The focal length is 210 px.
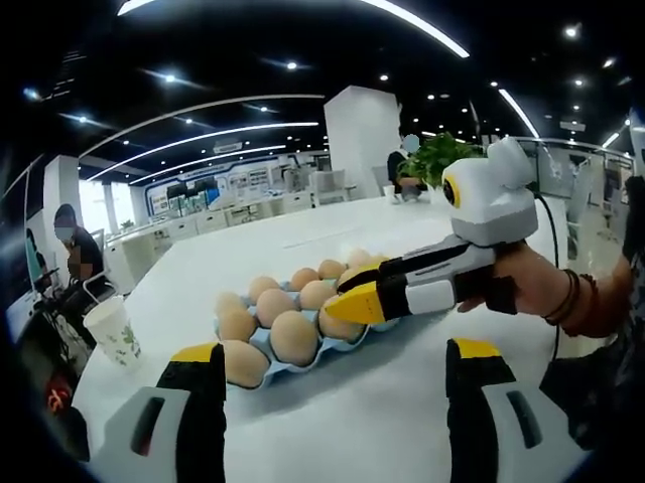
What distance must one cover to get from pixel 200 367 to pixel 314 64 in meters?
3.85

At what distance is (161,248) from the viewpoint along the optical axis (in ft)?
8.89

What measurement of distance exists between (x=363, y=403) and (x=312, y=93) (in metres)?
4.63

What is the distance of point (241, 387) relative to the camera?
12.5cm

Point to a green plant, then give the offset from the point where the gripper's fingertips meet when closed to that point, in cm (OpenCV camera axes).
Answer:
[433, 156], offset (43.4, -42.2, 64.4)

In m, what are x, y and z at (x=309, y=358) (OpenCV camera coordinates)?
(-0.016, 0.088, 0.148)

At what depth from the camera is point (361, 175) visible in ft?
11.23

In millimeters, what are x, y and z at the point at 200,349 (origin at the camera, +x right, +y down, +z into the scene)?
(-62, 49, 78)

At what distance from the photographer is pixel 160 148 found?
351.5 centimetres

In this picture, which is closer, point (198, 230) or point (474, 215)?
point (474, 215)

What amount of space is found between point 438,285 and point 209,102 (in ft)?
14.39

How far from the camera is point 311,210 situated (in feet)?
3.53

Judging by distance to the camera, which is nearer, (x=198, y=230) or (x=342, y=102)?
(x=198, y=230)

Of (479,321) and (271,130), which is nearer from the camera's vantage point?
(479,321)

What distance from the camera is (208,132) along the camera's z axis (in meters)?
3.88

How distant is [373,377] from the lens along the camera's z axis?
152 mm

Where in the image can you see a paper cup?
(113, 327)

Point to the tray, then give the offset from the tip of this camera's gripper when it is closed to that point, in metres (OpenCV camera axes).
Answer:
(264, 342), offset (-0.053, 0.031, 0.034)

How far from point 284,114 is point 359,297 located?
213.87 inches

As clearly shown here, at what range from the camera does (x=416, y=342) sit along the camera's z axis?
0.597ft
